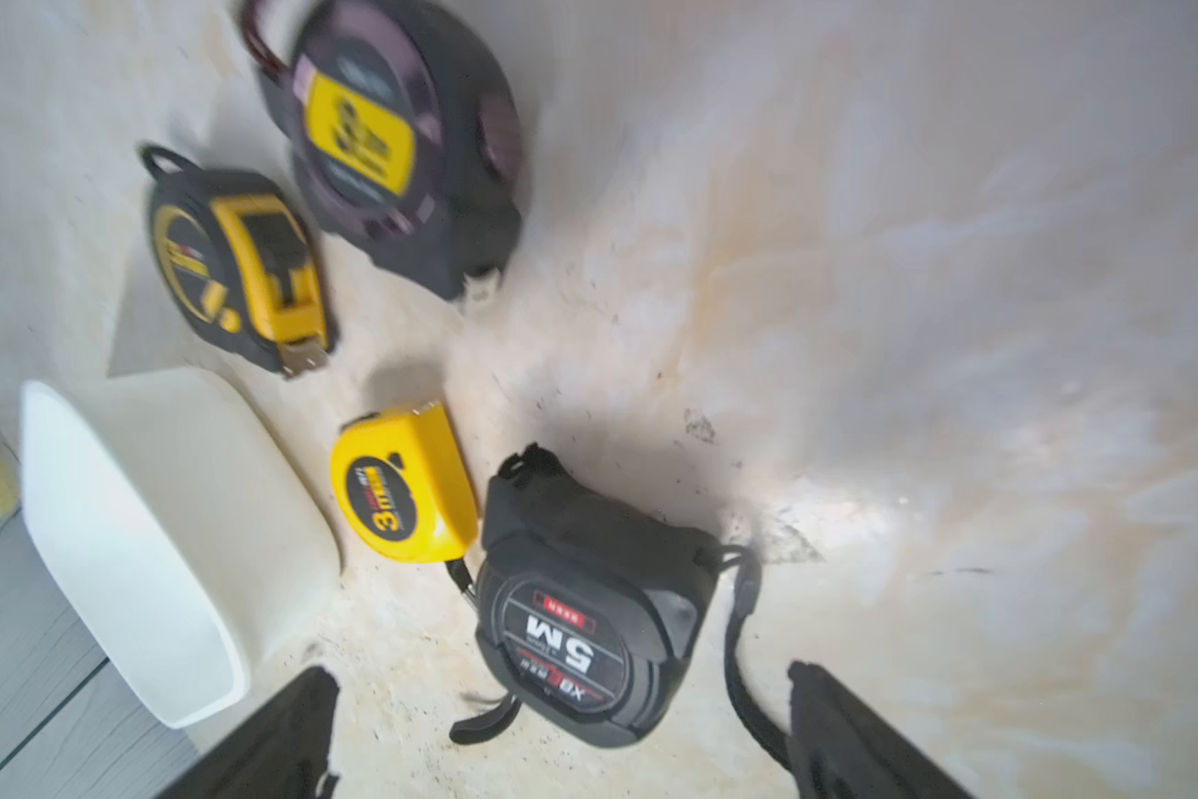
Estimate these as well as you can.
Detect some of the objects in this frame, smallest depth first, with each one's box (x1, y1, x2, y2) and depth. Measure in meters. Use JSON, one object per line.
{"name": "black tape measure", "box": [451, 445, 787, 766], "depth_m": 0.124}
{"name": "black tape measure", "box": [139, 145, 331, 376], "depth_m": 0.164}
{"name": "yellow tape measure", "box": [330, 401, 478, 563], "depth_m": 0.174}
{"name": "white plastic container", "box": [21, 369, 339, 728], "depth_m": 0.194}

